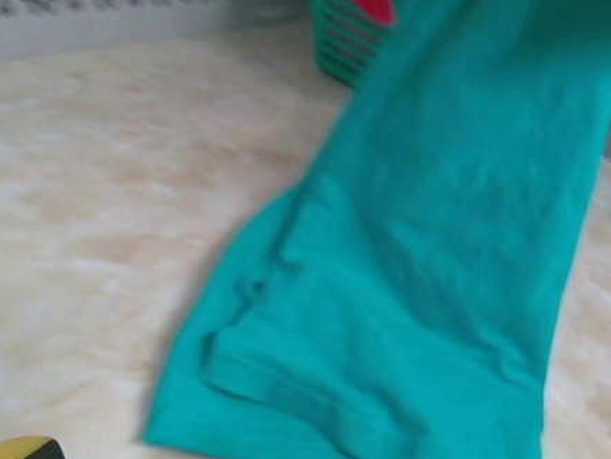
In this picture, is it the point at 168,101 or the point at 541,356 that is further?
the point at 168,101

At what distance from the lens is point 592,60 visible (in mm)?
266

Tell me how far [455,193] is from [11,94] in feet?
1.141

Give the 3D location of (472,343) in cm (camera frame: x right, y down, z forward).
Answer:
(9.1, 6.3, 29.3)

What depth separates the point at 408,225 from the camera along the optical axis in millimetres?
302

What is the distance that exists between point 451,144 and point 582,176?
6.8 cm

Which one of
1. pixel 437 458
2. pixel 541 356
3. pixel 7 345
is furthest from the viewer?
pixel 541 356

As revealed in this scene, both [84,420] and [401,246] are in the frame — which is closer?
[84,420]

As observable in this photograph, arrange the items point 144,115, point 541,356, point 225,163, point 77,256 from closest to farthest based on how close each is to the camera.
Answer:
point 541,356 < point 77,256 < point 225,163 < point 144,115

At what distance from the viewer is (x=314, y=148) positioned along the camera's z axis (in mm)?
470

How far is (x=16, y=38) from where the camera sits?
1.561 feet

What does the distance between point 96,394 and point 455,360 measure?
18.0 centimetres

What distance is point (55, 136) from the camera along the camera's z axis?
0.405 metres

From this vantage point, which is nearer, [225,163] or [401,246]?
[401,246]

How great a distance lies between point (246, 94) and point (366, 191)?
0.820ft

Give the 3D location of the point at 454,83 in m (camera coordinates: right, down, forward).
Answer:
(0.077, -0.076, 0.286)

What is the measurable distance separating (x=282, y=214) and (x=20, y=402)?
6.81 inches

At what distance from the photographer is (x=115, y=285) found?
0.303 m

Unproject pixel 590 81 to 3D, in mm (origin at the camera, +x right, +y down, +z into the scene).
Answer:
(140, -73, 267)

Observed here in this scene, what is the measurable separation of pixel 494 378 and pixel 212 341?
0.491 feet

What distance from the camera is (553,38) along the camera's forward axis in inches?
10.67

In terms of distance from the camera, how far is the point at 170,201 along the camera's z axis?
0.372 meters

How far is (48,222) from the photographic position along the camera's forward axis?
13.07 inches
